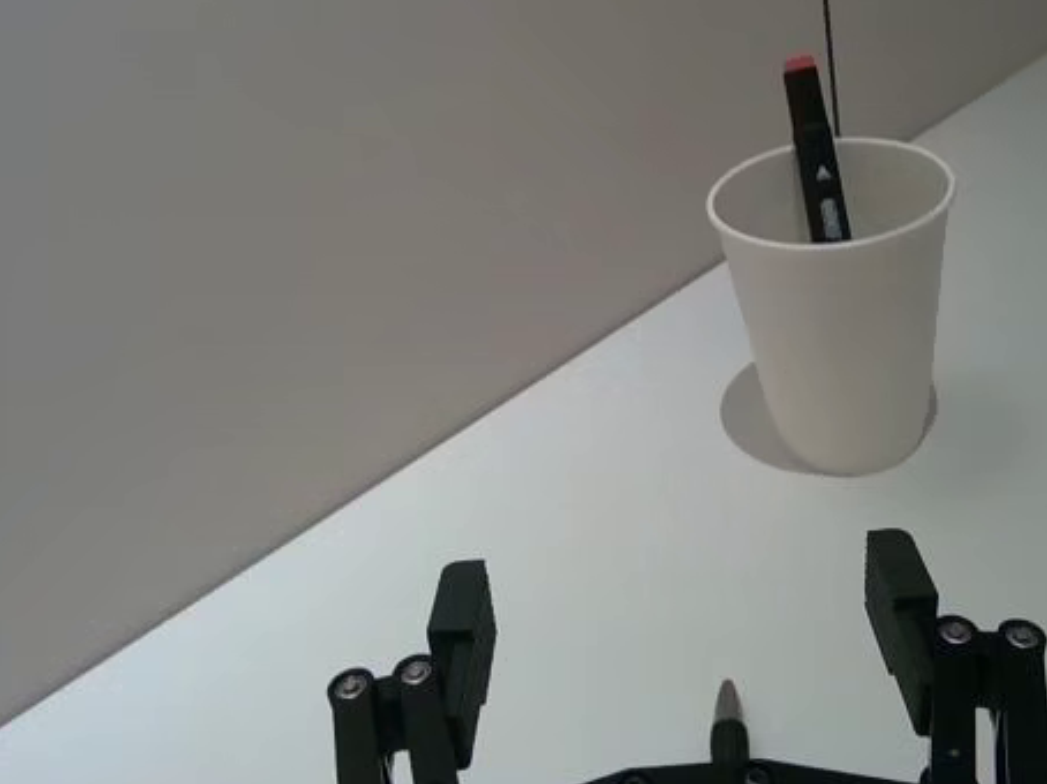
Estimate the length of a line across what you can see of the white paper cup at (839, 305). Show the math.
True size ~ 7.0 cm
Edge pixels: (741, 305), (937, 305)
Size in pixels = 937 - 741 = 196 px
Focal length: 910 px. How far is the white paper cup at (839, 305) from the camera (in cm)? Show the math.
Depth = focal length * true size / size in pixels = 910 * 7.0 / 196 = 32.5 cm
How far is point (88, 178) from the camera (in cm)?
30.0
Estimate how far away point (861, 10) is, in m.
0.553
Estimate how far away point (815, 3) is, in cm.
52.3
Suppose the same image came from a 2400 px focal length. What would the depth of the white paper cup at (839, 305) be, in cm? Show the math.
Depth = focal length * true size / size in pixels = 2400 * 7.0 / 196 = 85.7 cm
